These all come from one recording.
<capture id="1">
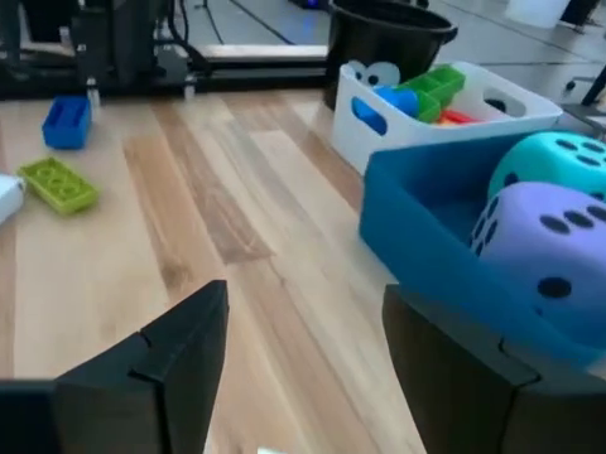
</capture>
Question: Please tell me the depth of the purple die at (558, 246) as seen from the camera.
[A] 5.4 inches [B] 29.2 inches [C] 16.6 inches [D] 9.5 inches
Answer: D

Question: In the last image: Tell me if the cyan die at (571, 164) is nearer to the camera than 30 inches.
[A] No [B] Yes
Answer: B

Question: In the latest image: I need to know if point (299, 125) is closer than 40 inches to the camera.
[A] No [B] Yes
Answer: B

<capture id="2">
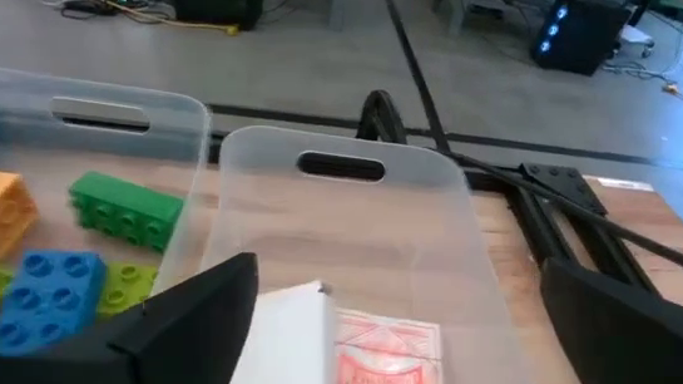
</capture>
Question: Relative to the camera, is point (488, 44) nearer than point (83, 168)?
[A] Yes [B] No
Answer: B

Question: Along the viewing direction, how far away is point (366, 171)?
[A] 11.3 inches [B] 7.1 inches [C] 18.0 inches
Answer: A

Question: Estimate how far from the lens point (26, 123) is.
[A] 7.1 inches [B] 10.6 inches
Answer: B

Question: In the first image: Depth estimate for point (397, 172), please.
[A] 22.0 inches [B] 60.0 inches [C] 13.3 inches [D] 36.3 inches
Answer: C

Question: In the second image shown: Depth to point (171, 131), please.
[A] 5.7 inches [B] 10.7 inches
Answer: B

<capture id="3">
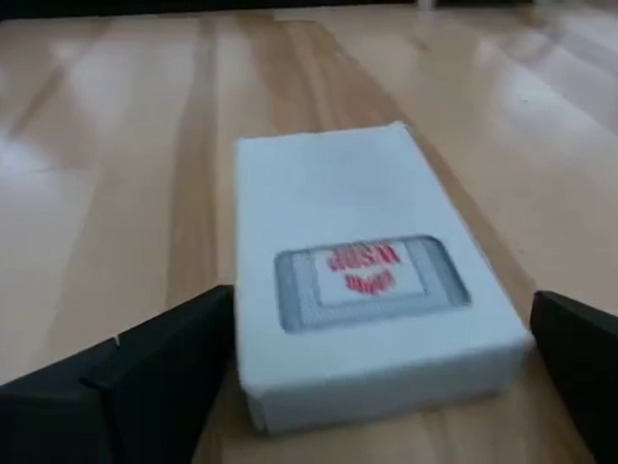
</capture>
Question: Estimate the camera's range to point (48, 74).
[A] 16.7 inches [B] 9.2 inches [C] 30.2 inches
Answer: B

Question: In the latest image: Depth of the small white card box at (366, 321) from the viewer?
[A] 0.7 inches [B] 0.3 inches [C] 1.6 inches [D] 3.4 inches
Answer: D

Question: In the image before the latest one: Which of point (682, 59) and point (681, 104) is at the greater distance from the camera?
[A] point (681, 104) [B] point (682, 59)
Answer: B

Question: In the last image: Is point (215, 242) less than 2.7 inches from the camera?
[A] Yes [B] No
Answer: B

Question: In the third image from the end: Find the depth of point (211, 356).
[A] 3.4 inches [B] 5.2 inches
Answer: A

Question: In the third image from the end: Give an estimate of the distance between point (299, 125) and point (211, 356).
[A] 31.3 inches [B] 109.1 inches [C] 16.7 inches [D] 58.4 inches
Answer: C

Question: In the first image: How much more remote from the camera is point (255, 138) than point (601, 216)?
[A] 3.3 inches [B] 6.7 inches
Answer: B

